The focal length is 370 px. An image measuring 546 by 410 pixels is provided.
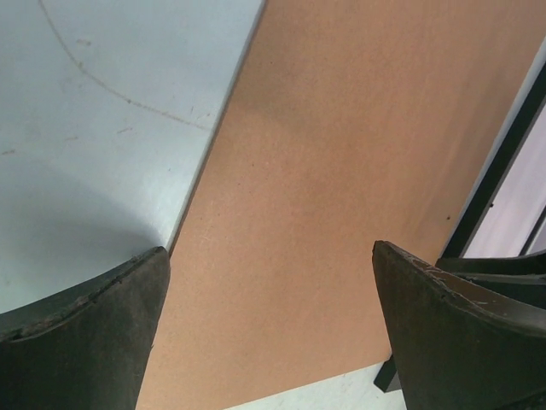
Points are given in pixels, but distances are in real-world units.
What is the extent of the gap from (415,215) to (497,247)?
12.11 inches

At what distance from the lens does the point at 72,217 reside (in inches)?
4.79

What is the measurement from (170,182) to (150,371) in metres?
0.092

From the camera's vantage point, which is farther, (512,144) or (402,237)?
(512,144)

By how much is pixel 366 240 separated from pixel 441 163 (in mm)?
100

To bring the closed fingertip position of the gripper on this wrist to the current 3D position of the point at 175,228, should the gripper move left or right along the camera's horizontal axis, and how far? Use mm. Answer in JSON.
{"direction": "left", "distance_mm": 37}

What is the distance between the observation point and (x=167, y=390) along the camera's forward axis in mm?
181

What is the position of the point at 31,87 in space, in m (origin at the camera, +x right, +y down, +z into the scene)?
(-0.068, -0.033, 0.102)

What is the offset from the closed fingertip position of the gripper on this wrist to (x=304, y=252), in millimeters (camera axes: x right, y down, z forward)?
(22, 10, 68)

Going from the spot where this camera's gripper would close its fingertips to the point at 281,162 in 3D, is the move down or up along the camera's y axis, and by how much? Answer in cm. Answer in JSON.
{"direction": "up", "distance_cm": 3.9}

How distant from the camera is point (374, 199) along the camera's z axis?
0.249 meters

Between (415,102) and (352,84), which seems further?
(415,102)

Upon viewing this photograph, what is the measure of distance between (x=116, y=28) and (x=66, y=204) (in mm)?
58

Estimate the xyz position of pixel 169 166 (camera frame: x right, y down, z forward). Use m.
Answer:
(-0.039, -0.014, 0.139)

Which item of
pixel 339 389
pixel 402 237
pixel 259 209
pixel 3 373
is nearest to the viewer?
pixel 3 373

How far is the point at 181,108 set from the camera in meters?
0.134

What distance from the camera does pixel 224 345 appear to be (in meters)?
0.198

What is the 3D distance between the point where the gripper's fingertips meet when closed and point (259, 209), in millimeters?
35

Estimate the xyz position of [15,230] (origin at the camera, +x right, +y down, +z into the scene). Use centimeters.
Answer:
(-8.0, 0.8, 11.2)

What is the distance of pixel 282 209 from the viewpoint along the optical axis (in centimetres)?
19.1

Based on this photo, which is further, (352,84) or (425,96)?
(425,96)

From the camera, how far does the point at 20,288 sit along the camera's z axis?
0.119 metres

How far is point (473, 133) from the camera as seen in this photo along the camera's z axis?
322mm

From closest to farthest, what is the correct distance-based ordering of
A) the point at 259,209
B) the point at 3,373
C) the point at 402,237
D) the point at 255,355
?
1. the point at 3,373
2. the point at 259,209
3. the point at 255,355
4. the point at 402,237

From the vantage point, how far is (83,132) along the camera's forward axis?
0.376ft

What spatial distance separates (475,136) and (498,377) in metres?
0.306
